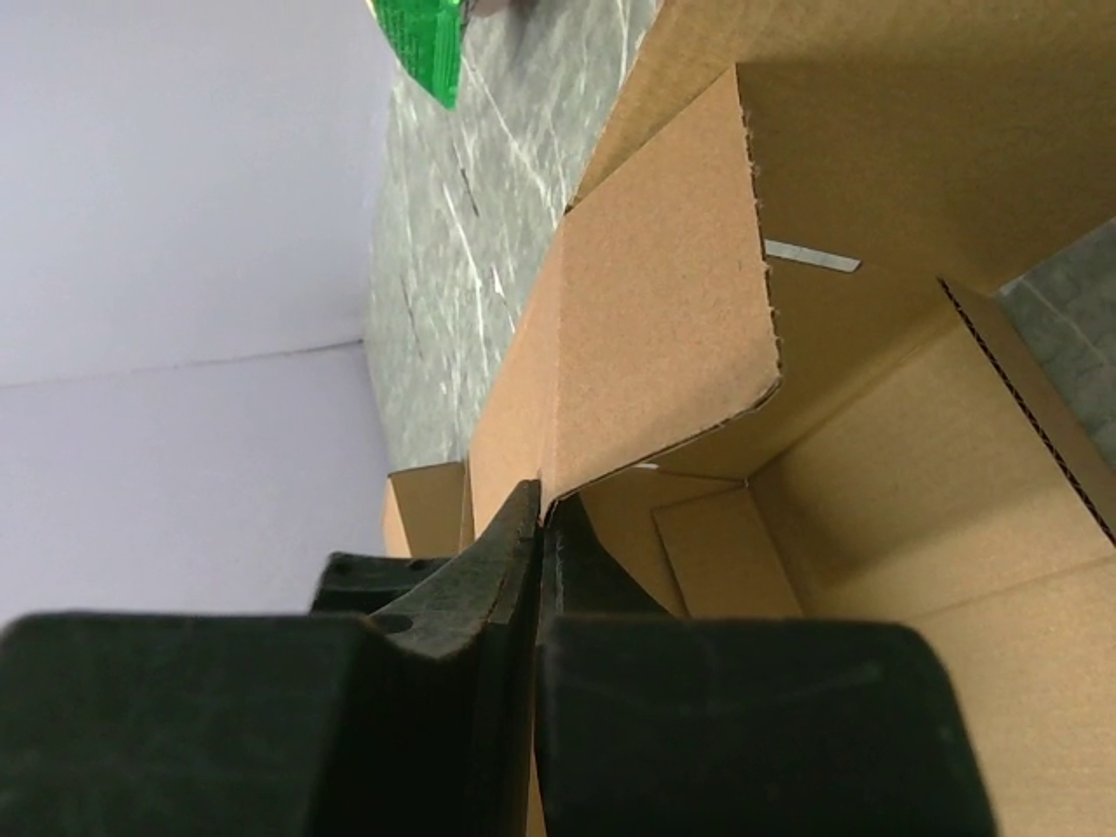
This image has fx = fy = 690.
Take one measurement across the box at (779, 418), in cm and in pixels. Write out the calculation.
Physical span ≈ 13.9 cm
Opposite edges: (482, 418), (1071, 418)
Span in the image = 1071 - 482 = 589 px
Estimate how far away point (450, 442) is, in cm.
60.5
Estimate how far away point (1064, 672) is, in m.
0.154
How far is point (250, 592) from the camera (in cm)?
80.4
